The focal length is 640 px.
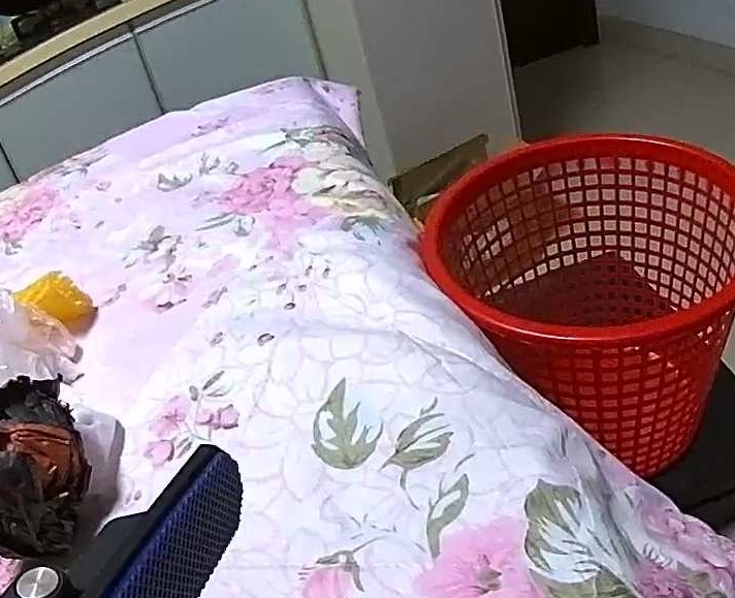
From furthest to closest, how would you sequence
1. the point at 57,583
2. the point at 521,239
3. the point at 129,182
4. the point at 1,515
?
the point at 129,182 → the point at 521,239 → the point at 1,515 → the point at 57,583

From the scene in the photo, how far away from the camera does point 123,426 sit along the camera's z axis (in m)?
0.30

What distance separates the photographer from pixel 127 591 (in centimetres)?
7.6

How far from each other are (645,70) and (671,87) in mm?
183

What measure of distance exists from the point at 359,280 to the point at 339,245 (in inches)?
1.58

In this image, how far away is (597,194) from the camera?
0.44m

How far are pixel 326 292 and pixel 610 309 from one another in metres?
0.26

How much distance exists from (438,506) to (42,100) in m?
1.29

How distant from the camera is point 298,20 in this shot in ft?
4.35

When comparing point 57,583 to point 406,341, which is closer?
point 57,583

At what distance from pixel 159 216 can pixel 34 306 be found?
14.0 cm

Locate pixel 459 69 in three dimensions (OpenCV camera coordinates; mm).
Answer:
(181, -477, 1255)

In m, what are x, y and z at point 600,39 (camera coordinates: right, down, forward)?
(0.946, -1.098, 2.387)

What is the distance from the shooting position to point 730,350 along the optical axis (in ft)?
3.37

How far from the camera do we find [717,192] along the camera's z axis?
35.8 cm

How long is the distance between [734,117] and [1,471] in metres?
2.00

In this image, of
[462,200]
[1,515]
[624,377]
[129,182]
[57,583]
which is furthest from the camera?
[129,182]

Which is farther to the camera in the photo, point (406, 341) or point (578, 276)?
point (578, 276)

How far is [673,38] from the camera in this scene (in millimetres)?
2061

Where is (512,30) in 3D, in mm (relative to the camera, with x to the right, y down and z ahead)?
(527, -1032, 2242)

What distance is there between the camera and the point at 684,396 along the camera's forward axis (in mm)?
331

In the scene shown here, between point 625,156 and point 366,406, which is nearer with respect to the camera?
point 366,406

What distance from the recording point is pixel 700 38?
1.96 meters
